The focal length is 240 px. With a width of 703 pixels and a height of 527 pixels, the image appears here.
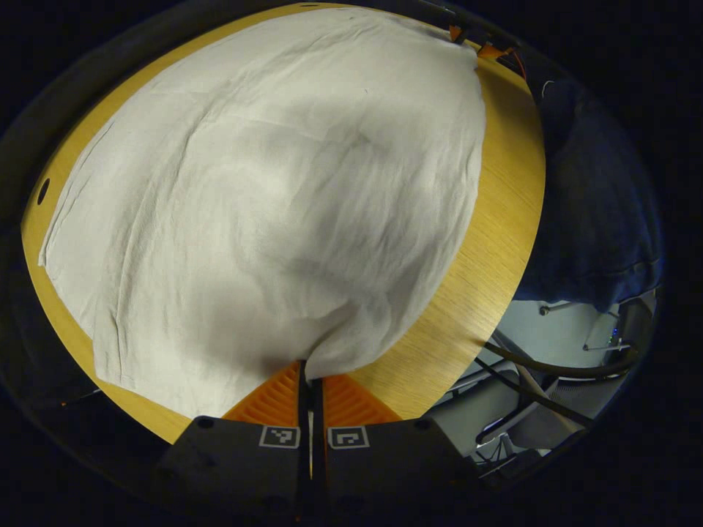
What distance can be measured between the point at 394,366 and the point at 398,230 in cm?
9.2

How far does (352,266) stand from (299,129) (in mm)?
108

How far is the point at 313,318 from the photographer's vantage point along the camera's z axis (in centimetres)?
12.6

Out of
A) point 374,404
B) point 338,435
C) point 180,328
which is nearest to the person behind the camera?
point 338,435

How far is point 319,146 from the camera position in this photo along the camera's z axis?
0.427 feet

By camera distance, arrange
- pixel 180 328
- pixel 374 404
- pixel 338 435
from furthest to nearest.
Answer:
pixel 180 328 → pixel 374 404 → pixel 338 435

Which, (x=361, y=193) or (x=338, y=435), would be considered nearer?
(x=338, y=435)

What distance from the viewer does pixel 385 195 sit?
0.129 m

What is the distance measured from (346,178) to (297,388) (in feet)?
0.436

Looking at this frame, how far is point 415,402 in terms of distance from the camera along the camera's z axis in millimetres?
132

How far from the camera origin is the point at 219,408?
0.393 ft

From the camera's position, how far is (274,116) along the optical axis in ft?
0.424

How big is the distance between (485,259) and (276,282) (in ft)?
0.429

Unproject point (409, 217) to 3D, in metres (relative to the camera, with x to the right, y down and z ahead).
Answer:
(0.034, -0.030, 0.129)

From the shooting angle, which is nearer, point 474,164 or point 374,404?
point 374,404

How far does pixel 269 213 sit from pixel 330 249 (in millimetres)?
43

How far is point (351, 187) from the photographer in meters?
0.129

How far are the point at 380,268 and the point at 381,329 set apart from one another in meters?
0.039

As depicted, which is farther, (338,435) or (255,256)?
(255,256)

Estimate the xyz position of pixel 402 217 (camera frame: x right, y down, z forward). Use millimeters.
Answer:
(29, -29, 129)

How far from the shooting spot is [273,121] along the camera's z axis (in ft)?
0.423

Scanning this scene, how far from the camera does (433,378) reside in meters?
0.132

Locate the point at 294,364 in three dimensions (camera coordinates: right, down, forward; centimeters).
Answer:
(-3.2, 6.7, 12.2)
